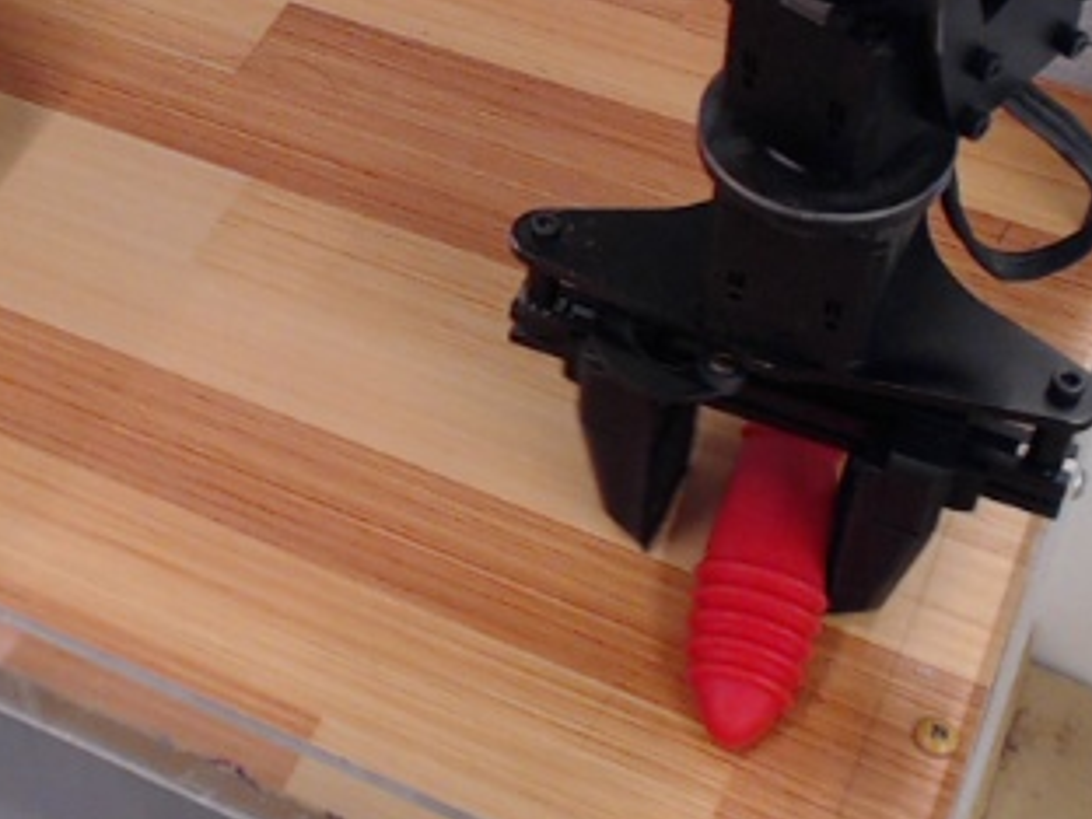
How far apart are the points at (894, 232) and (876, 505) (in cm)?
6.2
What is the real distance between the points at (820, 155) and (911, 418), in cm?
6.8
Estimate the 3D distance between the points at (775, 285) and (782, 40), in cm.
5.1
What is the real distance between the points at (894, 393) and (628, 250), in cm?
5.3
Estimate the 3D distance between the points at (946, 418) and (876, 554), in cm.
3.3
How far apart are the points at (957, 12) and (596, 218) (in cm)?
10.7
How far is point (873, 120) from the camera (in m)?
0.313
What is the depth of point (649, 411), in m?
0.384
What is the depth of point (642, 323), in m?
0.385
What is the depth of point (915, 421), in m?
0.368
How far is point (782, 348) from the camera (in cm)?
36.1
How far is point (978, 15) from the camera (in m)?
0.297
